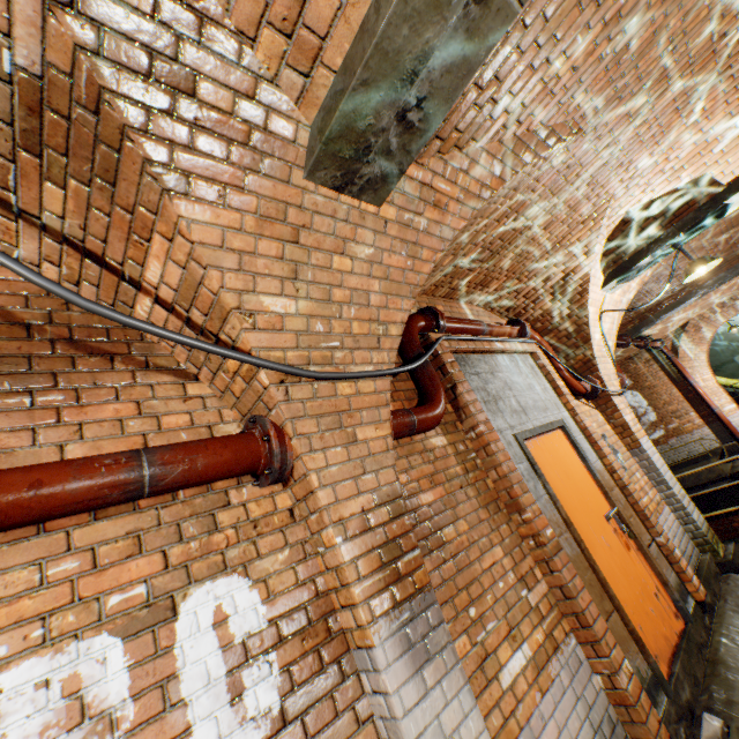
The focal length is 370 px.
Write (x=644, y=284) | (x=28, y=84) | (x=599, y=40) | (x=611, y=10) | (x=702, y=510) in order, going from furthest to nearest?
(x=702, y=510), (x=644, y=284), (x=599, y=40), (x=611, y=10), (x=28, y=84)

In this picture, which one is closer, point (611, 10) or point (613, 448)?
point (611, 10)

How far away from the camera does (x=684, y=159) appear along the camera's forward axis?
388 centimetres

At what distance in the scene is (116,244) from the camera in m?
1.74

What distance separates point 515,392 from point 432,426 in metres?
1.75

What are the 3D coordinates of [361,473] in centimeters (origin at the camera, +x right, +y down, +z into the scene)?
(-4, 59, 209)

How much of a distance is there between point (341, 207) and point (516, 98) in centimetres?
139

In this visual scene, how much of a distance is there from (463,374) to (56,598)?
3.29 metres

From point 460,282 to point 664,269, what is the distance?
5.54 meters

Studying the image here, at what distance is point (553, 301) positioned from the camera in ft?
17.1

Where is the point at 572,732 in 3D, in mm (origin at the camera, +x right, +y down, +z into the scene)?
(1243, 2227, 2266)

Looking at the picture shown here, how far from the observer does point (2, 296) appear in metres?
1.78

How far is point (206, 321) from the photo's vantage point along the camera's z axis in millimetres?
1875

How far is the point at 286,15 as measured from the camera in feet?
4.86

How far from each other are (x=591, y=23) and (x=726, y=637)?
5.28 m

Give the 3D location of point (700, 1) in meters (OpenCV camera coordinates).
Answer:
(2.22, -2.46, 2.47)

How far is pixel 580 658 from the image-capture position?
8.66ft

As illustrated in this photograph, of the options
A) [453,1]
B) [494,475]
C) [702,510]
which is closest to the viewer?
[453,1]

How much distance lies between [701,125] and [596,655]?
4.77 m

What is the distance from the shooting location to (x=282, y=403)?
1896 millimetres

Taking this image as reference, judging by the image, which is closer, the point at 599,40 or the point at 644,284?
the point at 599,40

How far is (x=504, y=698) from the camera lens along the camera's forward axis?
2133mm

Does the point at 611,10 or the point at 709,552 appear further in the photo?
the point at 709,552
